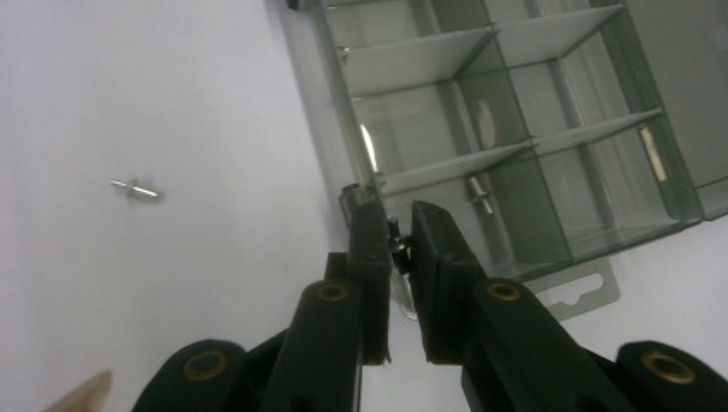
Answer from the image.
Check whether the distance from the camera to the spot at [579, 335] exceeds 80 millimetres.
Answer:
yes
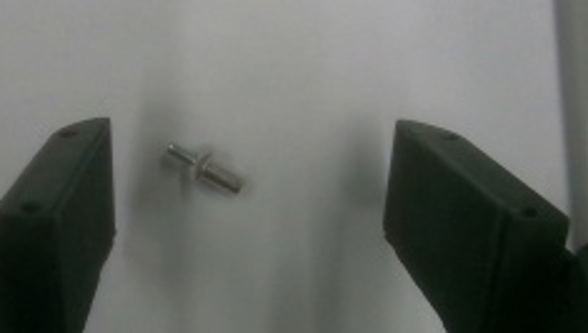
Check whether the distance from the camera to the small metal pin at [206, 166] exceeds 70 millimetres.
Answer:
yes
